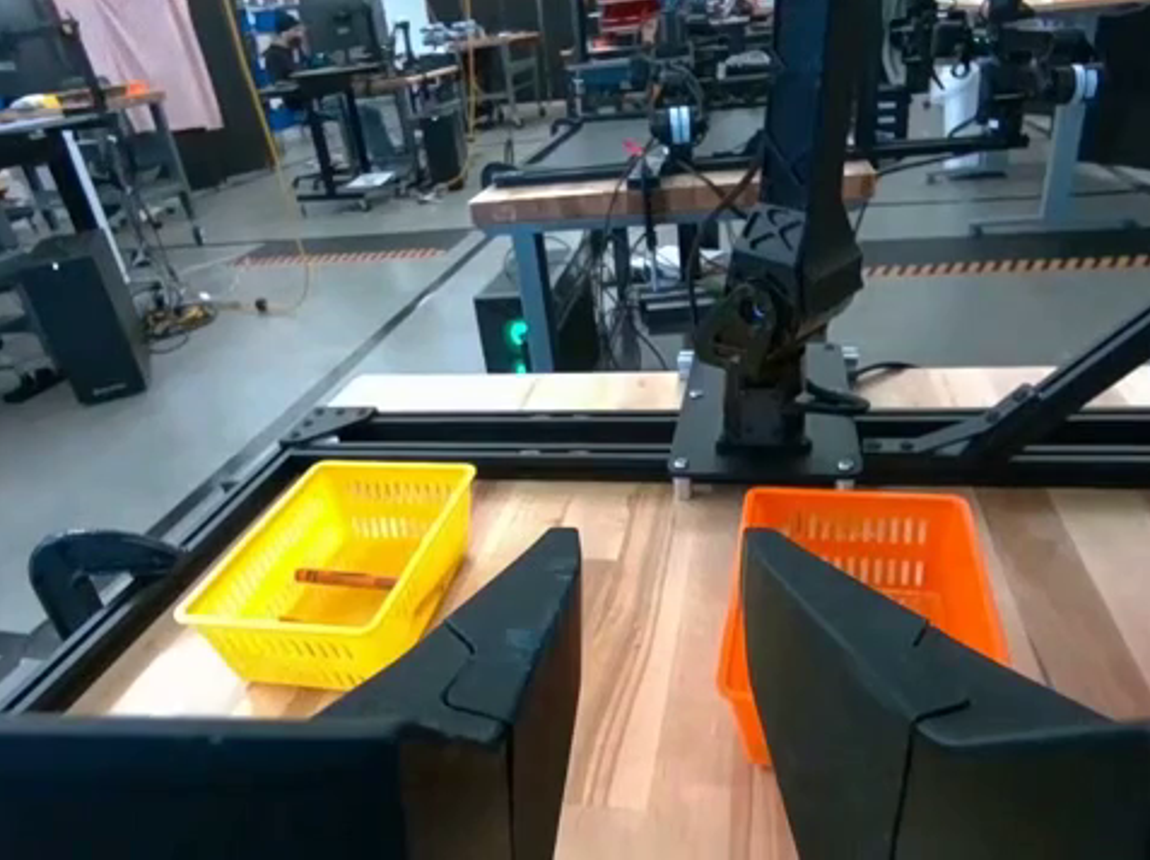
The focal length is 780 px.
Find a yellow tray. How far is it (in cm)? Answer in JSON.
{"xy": [370, 519], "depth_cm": 51.7}
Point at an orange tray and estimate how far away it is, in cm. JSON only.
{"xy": [895, 538], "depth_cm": 41.8}
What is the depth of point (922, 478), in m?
0.510
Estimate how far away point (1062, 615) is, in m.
0.400
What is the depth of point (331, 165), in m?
5.798
